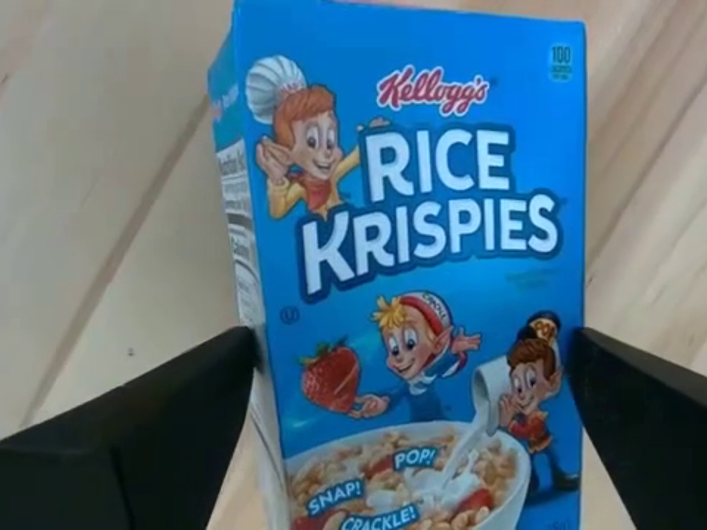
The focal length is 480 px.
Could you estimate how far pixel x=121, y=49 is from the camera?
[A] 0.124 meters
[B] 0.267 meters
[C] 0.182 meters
[A] 0.124 meters

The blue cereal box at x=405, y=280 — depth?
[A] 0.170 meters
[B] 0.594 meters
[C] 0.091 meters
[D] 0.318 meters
[C] 0.091 meters

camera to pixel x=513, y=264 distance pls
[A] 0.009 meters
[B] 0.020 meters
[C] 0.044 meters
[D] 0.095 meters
[D] 0.095 meters

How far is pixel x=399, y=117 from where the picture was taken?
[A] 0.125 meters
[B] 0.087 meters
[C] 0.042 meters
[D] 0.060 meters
[B] 0.087 meters

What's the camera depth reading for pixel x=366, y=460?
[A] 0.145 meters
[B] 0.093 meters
[B] 0.093 meters

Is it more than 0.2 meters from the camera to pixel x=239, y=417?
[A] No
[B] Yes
[A] No

